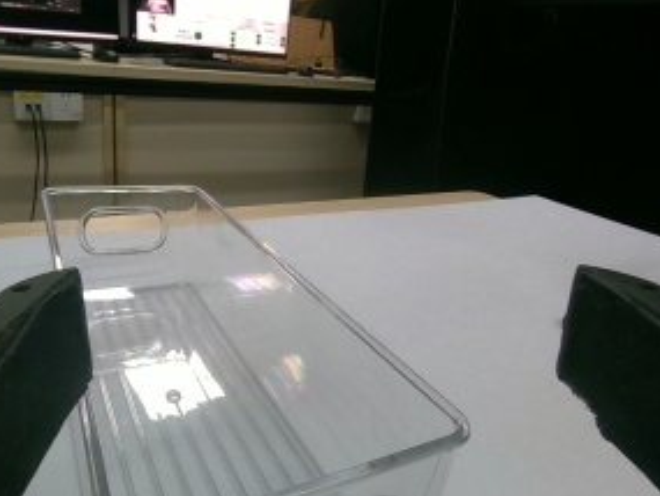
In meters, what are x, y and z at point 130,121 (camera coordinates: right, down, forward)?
(-0.602, -0.382, 1.458)

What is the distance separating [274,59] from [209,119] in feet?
1.723

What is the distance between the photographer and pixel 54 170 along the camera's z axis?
1.343 m

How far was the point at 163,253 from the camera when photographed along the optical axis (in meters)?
0.339

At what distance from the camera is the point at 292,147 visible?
73.88 inches

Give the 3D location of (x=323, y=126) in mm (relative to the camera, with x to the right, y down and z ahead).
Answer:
(-31, -464, 1929)

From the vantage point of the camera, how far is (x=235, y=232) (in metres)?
0.272

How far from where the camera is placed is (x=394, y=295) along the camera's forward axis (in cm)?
39.1

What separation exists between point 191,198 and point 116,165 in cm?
129.5

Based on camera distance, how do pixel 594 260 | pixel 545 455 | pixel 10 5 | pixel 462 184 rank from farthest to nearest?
pixel 462 184 → pixel 10 5 → pixel 594 260 → pixel 545 455

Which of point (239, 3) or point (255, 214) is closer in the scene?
point (255, 214)

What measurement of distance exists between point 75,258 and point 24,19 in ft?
4.961

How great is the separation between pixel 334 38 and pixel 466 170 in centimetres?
104.3

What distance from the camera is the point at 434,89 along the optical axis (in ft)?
5.354

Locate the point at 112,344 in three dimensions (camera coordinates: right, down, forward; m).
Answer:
(-0.126, 0.056, 0.278)

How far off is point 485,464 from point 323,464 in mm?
75

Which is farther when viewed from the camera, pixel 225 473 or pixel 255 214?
pixel 255 214

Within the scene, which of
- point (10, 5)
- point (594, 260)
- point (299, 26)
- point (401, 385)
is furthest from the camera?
point (299, 26)

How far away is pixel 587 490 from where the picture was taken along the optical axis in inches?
9.05

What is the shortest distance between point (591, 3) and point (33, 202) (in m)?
1.590

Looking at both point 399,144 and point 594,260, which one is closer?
point 594,260

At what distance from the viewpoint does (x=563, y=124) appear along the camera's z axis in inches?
60.19

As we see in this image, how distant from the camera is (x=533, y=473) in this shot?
0.233 meters
